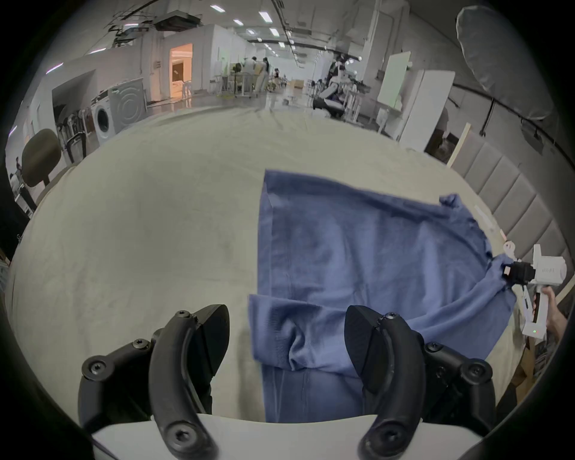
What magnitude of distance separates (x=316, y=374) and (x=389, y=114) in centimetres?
469.8

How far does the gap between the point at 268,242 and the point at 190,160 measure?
23.9 centimetres

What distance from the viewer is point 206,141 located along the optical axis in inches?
13.00

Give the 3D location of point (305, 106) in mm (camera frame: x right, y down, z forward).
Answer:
(435, -3153, 3562)

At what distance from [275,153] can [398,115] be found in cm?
405.1

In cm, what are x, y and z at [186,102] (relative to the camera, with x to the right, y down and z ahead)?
(-294.3, -370.6, 343.3)

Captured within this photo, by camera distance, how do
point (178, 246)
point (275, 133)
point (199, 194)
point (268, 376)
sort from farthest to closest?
point (275, 133) > point (199, 194) > point (178, 246) > point (268, 376)

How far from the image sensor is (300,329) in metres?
0.122

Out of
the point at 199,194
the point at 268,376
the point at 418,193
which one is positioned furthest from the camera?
the point at 418,193

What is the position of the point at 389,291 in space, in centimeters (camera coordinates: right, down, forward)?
(10.9, 6.6, 15.4)

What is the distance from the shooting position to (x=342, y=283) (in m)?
0.155

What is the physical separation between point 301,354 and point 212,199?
0.657 ft

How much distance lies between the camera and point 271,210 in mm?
202

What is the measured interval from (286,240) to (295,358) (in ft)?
0.372

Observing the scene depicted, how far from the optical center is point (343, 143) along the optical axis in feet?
1.462

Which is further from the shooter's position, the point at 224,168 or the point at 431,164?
the point at 431,164

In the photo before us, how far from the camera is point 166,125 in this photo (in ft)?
1.387

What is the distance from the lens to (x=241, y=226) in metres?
0.188

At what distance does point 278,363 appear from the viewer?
0.101 m

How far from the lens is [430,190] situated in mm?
376

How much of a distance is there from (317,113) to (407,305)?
325.1 cm

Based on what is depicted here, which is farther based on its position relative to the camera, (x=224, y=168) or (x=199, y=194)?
(x=224, y=168)

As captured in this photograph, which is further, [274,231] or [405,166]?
[405,166]
